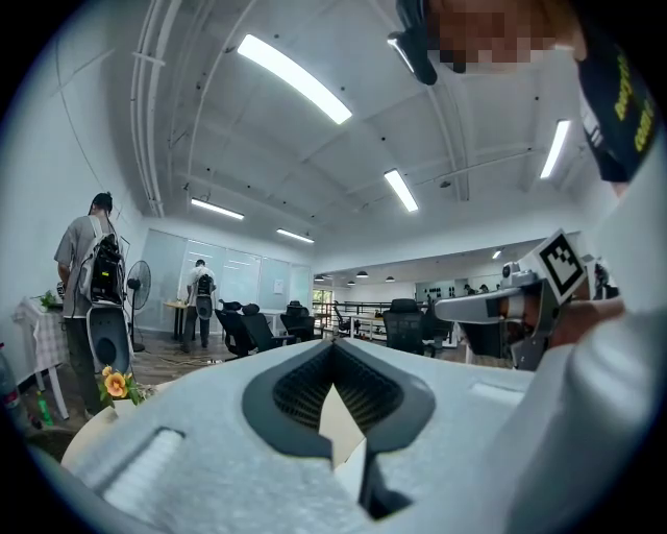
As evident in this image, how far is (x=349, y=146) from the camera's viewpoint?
7.915 ft

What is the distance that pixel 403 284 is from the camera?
5800mm

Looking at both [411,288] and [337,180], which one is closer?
[337,180]

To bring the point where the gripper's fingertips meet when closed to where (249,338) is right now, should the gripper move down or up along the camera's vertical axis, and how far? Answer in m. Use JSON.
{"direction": "down", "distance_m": 0.949}

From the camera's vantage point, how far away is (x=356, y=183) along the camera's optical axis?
3.346 metres

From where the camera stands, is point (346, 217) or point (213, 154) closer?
point (213, 154)

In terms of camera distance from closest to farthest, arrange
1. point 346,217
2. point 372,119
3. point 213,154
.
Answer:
point 372,119 < point 213,154 < point 346,217

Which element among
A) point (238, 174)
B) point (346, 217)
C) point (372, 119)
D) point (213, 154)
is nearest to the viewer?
point (372, 119)

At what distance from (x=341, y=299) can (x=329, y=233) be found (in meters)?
2.474

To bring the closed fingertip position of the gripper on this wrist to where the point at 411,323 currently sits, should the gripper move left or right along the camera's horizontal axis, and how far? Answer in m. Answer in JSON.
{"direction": "right", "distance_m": 0.922}

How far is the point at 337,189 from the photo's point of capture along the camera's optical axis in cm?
356.1

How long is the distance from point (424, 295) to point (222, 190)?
7679 millimetres

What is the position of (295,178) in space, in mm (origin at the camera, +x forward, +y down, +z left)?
(3261, -1920, 835)

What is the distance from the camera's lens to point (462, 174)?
7.754ft

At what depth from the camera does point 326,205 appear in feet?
14.142

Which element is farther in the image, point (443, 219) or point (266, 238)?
point (266, 238)

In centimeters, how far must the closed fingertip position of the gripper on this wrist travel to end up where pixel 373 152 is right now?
324.6

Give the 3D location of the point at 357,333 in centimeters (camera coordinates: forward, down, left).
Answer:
(434.8, 203.4, -74.5)

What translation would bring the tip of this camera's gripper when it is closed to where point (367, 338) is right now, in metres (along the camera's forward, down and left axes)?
(4.035, 2.058, -0.976)

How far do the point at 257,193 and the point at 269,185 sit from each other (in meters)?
0.461

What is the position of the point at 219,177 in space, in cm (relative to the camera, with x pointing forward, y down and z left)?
(290.8, -198.5, 260.6)

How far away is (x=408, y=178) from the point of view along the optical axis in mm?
2990

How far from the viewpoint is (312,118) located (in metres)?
1.896

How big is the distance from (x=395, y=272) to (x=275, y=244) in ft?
14.736

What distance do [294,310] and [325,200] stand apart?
3075mm

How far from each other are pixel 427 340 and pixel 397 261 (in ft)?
6.832

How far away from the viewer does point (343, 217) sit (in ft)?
16.090
